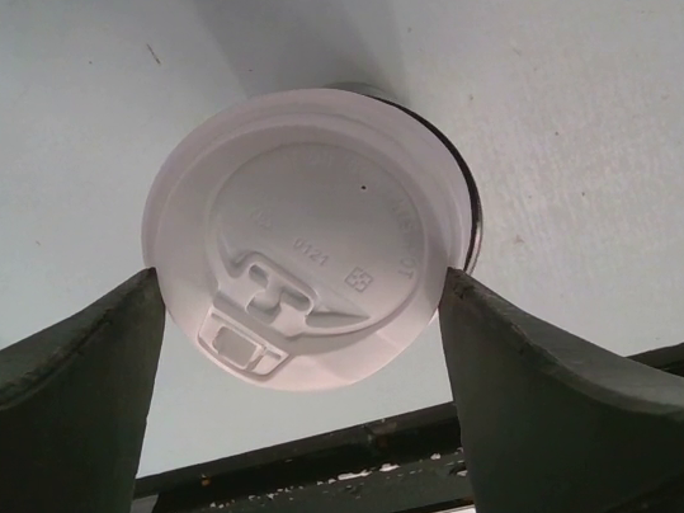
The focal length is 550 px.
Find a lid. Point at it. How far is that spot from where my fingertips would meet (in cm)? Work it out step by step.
Where the fingertips would meet: pixel (303, 282), depth ≈ 14.9 cm
Lid: pixel (307, 227), depth ≈ 15.2 cm
Forward = object depth - fingertip depth = 15.2 - 14.9 = 0.3 cm
Right of the fingertips ≈ 0.1 cm
Down from the fingertips ≈ -1.5 cm
Distance = sqrt(forward^2 + right^2 + down^2) = sqrt(0.3^2 + 0.1^2 + (-1.5)^2) = 1.5 cm
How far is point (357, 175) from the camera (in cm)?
14.7
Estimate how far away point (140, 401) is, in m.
0.124
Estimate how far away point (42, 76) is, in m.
0.261
